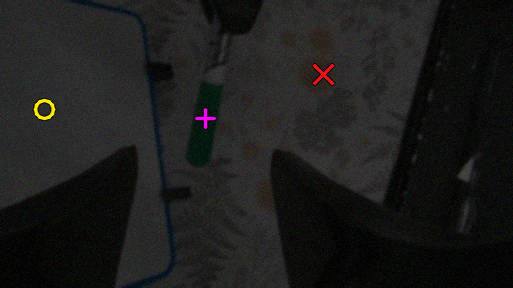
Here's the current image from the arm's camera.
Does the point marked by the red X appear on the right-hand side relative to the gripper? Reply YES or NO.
YES

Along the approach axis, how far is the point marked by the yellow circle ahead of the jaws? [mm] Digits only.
141

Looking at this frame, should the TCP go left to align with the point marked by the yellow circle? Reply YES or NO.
YES

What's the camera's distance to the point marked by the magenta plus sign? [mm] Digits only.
174

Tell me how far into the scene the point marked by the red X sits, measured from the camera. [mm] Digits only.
437

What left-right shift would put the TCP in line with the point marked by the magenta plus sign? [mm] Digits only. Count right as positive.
2

